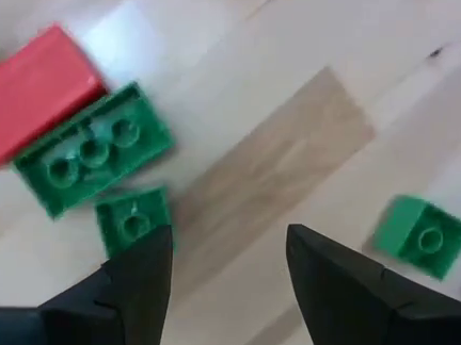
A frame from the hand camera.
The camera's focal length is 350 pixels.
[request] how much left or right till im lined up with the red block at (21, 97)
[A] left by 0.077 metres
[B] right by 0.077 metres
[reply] A
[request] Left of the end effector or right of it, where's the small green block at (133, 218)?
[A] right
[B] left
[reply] B
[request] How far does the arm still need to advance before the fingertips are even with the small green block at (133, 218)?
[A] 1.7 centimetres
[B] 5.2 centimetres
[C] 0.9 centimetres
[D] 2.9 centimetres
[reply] B
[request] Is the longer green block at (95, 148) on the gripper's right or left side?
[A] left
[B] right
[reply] A
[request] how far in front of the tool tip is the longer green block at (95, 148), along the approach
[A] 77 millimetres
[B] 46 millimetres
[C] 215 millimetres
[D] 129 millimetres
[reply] B
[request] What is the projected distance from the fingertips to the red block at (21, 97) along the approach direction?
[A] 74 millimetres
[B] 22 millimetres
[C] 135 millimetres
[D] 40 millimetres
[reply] D
